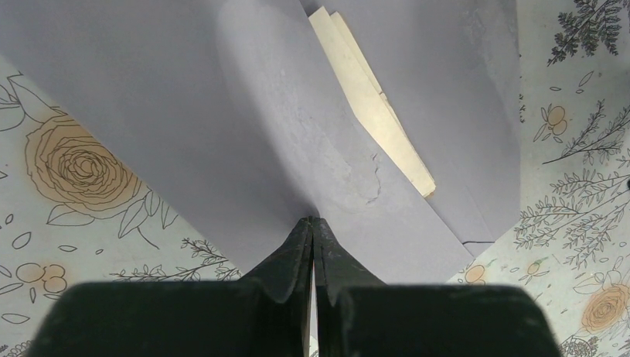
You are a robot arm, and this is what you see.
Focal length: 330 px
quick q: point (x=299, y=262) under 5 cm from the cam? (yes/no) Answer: no
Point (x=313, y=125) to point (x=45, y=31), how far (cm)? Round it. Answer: ~9 cm
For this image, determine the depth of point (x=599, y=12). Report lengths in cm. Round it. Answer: ~15 cm
